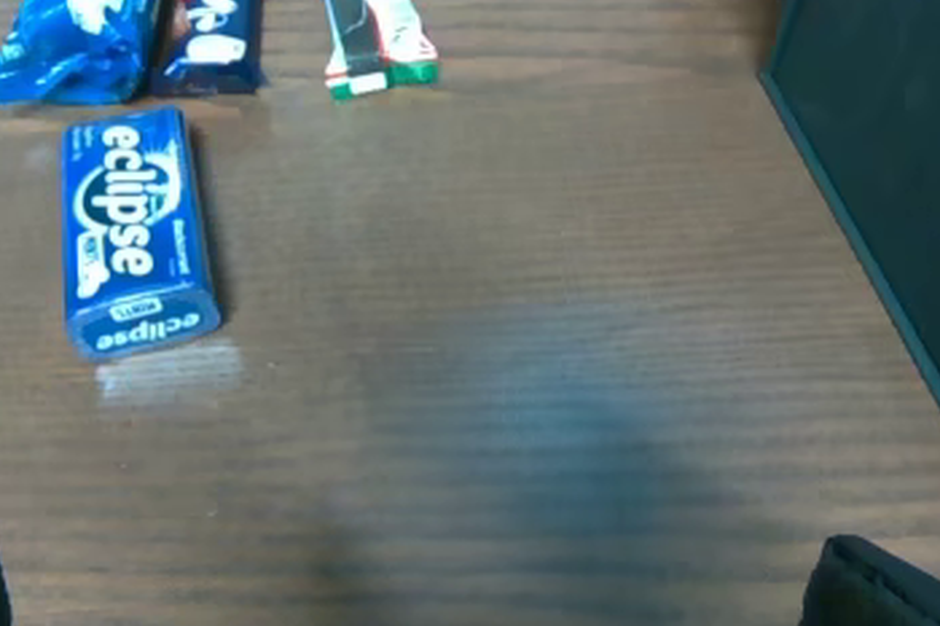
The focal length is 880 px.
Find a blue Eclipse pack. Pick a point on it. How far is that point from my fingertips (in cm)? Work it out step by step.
Where the fingertips would meet: pixel (387, 582), depth ≈ 9.5 cm
Blue Eclipse pack: pixel (141, 294), depth ≈ 23.4 cm
Ahead = object depth − fingertip depth = 23.4 − 9.5 = 13.9 cm
Right of the fingertips ≈ -6.7 cm
Down from the fingertips ≈ -2.8 cm
Straight-line distance = √(ahead² + right² + down²) = √(13.9² + (-6.7)² + (-2.8)²) = 15.7 cm
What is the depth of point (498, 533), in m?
0.212
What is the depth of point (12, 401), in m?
0.241
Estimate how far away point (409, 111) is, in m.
0.302
